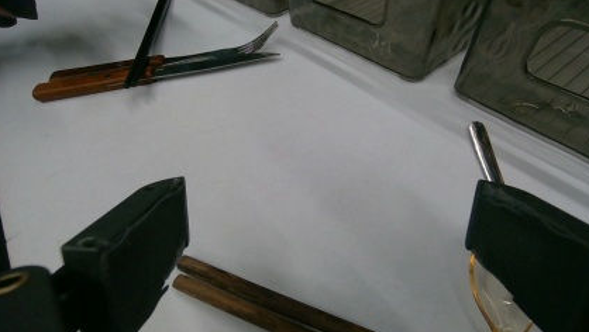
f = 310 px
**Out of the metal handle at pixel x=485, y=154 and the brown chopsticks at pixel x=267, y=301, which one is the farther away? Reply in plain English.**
The farther one is the metal handle.

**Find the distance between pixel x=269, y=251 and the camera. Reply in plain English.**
It's 0.151 m away.

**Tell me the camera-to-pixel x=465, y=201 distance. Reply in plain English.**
About 0.157 m from the camera.

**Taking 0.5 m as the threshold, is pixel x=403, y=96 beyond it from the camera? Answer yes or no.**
No.

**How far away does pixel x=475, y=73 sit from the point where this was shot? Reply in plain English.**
Maybe 0.191 m.

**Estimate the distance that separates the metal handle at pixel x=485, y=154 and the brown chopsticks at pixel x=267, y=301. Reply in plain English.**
Best guess: 0.146 m.

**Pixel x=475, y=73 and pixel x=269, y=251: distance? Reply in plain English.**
That's roughly 0.166 m.

